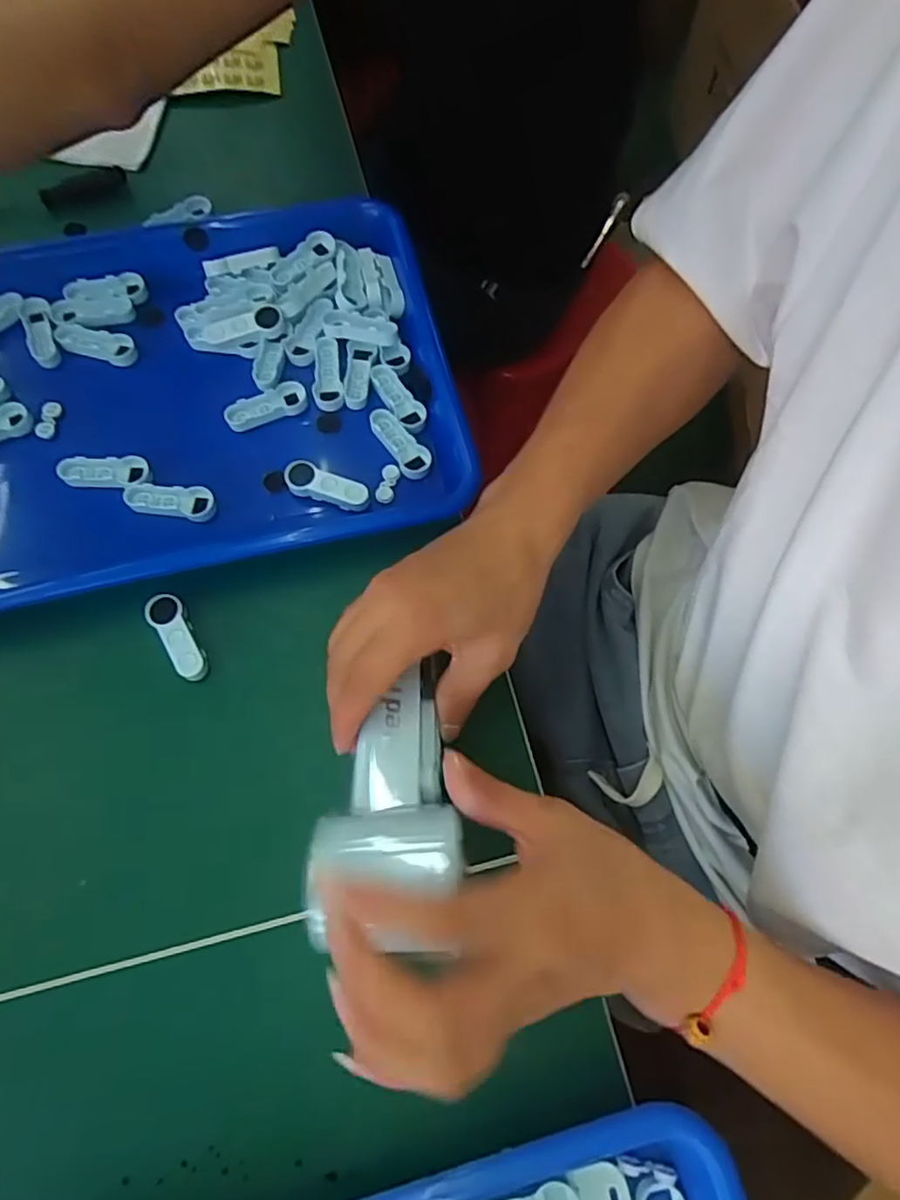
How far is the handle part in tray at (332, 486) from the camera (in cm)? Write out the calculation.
Edge pixels: (283, 474), (370, 499)
True span ~ 5.3 cm
Span in pixels = sqrt((370 - 283)**2 + (499 - 474)**2) = 91 px
Focal length ~ 630 px
Distance from the camera = focal length * true span / span in pixels = 630 * 5.3 / 91 = 36.7 cm
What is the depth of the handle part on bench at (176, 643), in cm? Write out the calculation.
Edge pixels: (155, 595), (199, 681)
True span ~ 5.2 cm
Span in pixels = sqrt((199 - 155)**2 + (681 - 595)**2) = 97 px
Distance from the camera = focal length * true span / span in pixels = 630 * 5.2 / 97 = 33.8 cm
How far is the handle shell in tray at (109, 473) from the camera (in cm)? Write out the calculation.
Edge pixels: (56, 474), (151, 473)
True span ~ 5.5 cm
Span in pixels = sqrt((151 - 56)**2 + (474 - 473)**2) = 95 px
Distance from the camera = focal length * true span / span in pixels = 630 * 5.5 / 95 = 36.5 cm
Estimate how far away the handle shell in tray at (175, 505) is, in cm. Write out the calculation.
Edge pixels: (123, 499), (216, 505)
True span ~ 5.4 cm
Span in pixels = sqrt((216 - 123)**2 + (505 - 499)**2) = 93 px
Distance from the camera = focal length * true span / span in pixels = 630 * 5.4 / 93 = 36.6 cm
